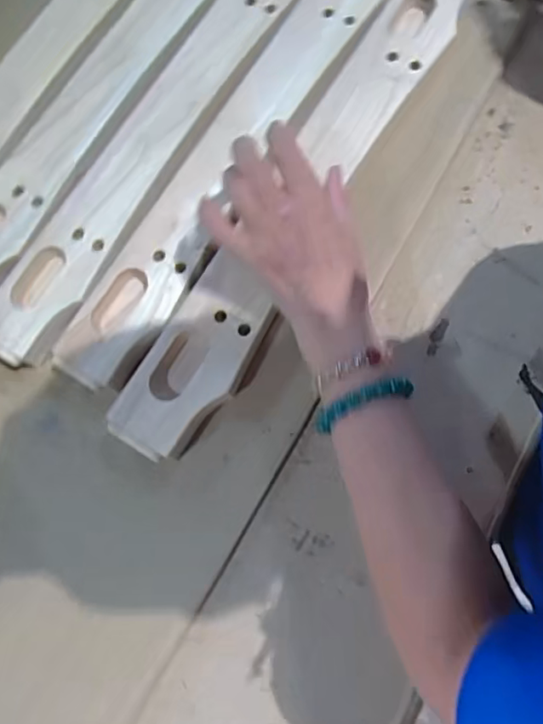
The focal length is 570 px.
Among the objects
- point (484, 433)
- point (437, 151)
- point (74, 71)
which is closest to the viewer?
point (484, 433)

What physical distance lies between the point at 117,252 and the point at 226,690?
0.33 m

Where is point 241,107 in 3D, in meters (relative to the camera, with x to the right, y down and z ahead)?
(-0.025, -0.216, 0.474)

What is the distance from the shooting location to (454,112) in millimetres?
462

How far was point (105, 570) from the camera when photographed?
0.43 metres

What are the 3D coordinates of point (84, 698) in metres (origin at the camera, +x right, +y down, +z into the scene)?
(-0.125, 0.227, 0.414)

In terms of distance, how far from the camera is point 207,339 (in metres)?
0.43

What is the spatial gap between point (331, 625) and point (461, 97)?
42.7 centimetres

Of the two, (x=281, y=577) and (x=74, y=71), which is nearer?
(x=281, y=577)

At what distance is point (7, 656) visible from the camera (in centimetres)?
43.0

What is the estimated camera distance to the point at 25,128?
504 mm

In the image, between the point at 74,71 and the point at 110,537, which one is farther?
the point at 74,71

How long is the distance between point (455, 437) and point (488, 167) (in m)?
0.23

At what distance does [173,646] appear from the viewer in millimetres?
415

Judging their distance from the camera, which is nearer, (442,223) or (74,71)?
(442,223)

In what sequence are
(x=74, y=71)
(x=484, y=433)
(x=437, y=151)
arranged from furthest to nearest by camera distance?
(x=74, y=71)
(x=437, y=151)
(x=484, y=433)

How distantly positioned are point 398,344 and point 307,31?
281mm

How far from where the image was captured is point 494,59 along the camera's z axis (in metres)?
0.47

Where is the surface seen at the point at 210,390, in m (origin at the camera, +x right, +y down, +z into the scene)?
(-0.043, 0.020, 0.423)

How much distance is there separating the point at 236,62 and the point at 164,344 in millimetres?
266

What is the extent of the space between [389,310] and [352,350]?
11.6 centimetres

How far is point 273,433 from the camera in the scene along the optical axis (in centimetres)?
43.0

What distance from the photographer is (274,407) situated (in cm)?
43.1
